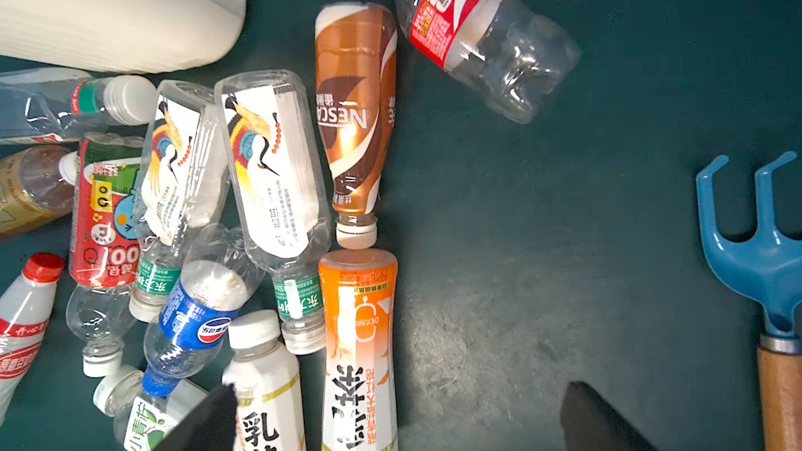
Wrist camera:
Question: how far the wooden handle at (x=787, y=412) from gripper fingers
Answer: ~29.1 cm.

